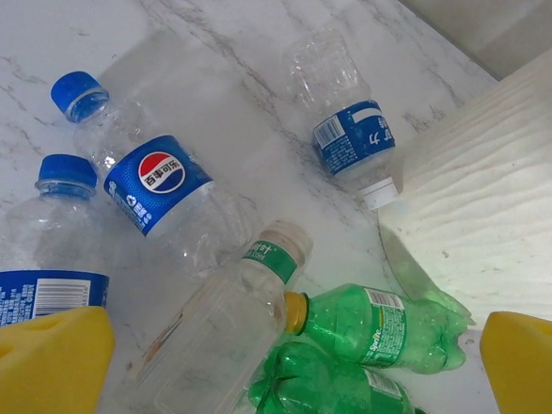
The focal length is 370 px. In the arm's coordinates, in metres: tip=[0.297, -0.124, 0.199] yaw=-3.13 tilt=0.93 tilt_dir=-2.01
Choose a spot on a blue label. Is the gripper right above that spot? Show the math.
Blue label: at (157, 175)
Going straight down, the gripper lands at: (173, 323)
Gap right in the picture ≈ -0.021 m
Gap up in the picture ≈ 0.084 m
Picture right, in the arm's axes = (cos(yaw), sin(yaw)) = (cos(-3.13), sin(-3.13)) = (-1.000, -0.012)
Picture up, in the arm's axes = (-sin(yaw), cos(yaw)) = (0.012, -1.000)
Move = gap right · picture right + gap up · picture up = -0.021 · (-1.000, -0.012) + 0.084 · (0.012, -1.000) = (0.022, -0.084) m
Goal = tip + move = (0.297, -0.124) + (0.022, -0.084) = (0.319, -0.208) m
Length of the move = √(0.022² + (-0.084)²) = 0.087 m
Lined up (within 0.02 m)? 0.087 ≥ 0.02, so no
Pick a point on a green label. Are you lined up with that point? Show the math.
Green label: at (263, 252)
Going straight down, the gripper lands at: (173, 323)
Gap right in the picture ≈ 0.060 m
Gap up in the picture ≈ 0.049 m
Picture right, in the arm's axes = (cos(yaw), sin(yaw)) = (cos(-3.13), sin(-3.13)) = (-1.000, -0.012)
Picture up, in the arm's axes = (-sin(yaw), cos(yaw)) = (0.012, -1.000)
Move = gap right · picture right + gap up · picture up = 0.060 · (-1.000, -0.012) + 0.049 · (0.012, -1.000) = (-0.059, -0.050) m
Goal = tip + move = (0.297, -0.124) + (-0.059, -0.050) = (0.238, -0.174) m
Length of the move = √((-0.059)² + (-0.050)²) = 0.077 m
Lined up (within 0.02 m)? 0.077 ≥ 0.02, so no
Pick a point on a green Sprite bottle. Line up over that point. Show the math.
Green Sprite bottle: at (314, 396)
Going straight down, the gripper lands at: (173, 323)
Gap right in the picture ≈ 0.091 m
Gap up in the picture ≈ -0.045 m
Picture right, in the arm's axes = (cos(yaw), sin(yaw)) = (cos(-3.13), sin(-3.13)) = (-1.000, -0.012)
Picture up, in the arm's axes = (-sin(yaw), cos(yaw)) = (0.012, -1.000)
Move = gap right · picture right + gap up · picture up = 0.091 · (-1.000, -0.012) + (-0.045) · (0.012, -1.000) = (-0.092, 0.044) m
Goal = tip + move = (0.297, -0.124) + (-0.092, 0.044) = (0.205, -0.080) m
Length of the move = √((-0.092)² + 0.044²) = 0.102 m
Lined up already (within 0.02 m)? 0.102 ≥ 0.02, so no
